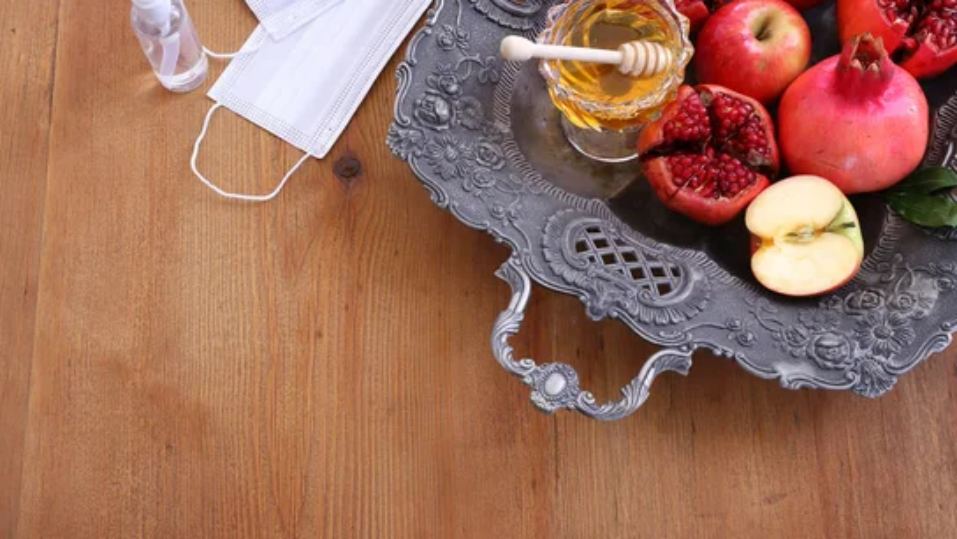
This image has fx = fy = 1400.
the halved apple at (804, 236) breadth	0.075 m.
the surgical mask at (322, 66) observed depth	1.051 m.
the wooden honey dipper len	0.111 m.
